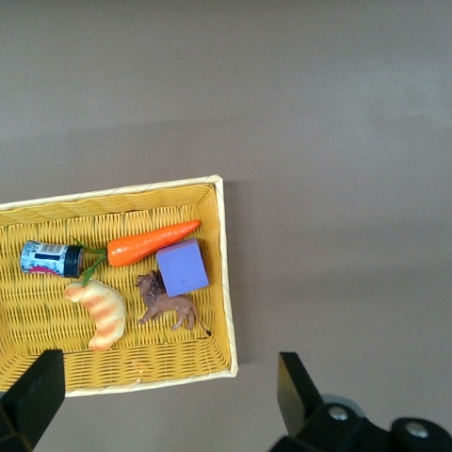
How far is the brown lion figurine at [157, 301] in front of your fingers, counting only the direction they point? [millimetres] 361
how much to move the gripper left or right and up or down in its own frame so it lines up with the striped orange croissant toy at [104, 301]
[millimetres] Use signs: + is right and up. [-124, -91]
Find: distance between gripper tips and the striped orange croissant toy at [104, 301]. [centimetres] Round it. 39
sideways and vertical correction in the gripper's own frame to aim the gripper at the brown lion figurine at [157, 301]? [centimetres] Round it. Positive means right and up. [-5, -9]
